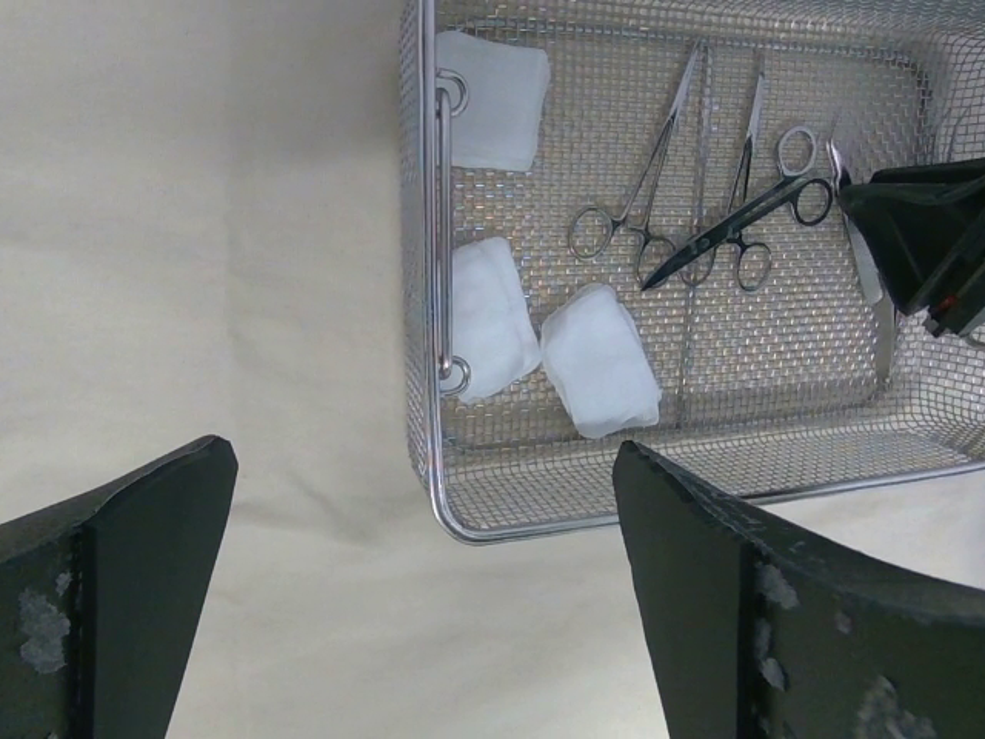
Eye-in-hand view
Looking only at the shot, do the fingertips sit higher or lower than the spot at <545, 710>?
higher

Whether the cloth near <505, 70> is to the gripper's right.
yes

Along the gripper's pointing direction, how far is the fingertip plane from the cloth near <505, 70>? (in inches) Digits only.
8.6

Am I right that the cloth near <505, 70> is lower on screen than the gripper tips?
no

